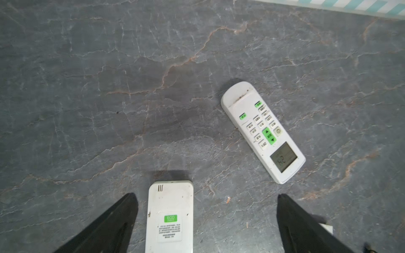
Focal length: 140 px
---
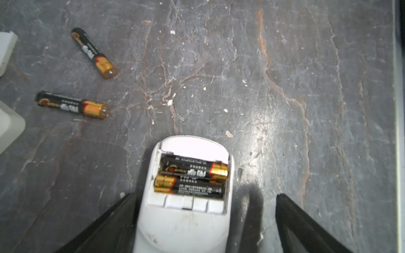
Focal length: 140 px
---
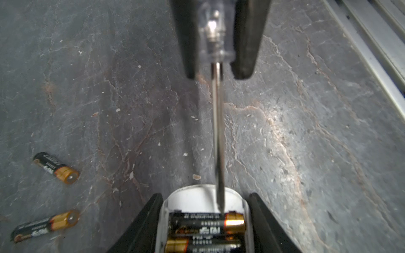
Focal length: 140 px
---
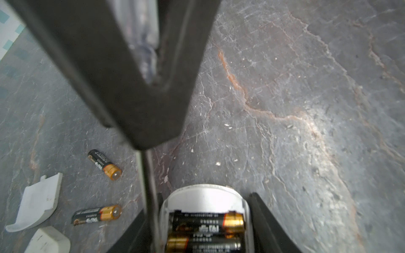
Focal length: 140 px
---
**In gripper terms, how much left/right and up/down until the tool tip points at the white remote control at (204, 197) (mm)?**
Slide 0 millimeters right and 7 millimeters up.

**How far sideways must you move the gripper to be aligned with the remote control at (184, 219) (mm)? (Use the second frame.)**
12 millimeters left.

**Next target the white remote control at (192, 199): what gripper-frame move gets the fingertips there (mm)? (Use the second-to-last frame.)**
Roughly 7 millimeters left, 8 millimeters up and 3 millimeters back.

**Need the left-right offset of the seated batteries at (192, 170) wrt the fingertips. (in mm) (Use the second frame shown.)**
7 millimeters left.

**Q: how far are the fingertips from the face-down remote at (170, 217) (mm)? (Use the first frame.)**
102 millimeters, roughly.

